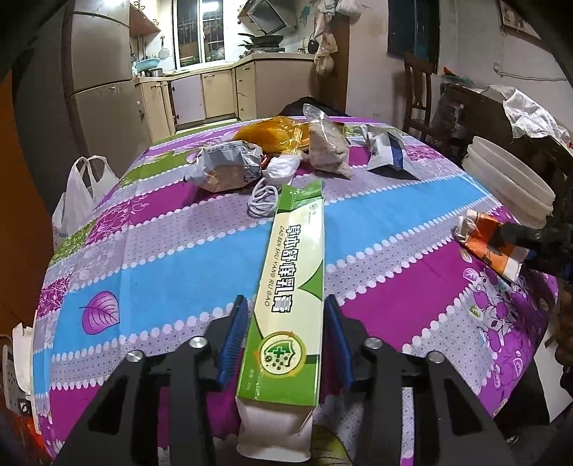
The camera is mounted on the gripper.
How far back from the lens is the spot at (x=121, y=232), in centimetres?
17.6 centimetres from the camera.
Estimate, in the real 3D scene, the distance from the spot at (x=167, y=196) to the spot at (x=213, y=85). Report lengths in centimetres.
It's about 296.6 centimetres.
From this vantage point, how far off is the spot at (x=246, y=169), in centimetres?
Somewhere near 19.2 centimetres.
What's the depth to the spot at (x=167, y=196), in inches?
It's 8.5 inches away.
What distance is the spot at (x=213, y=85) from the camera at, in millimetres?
It's about 2218 millimetres away.
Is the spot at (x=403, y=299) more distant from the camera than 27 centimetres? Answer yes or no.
No.
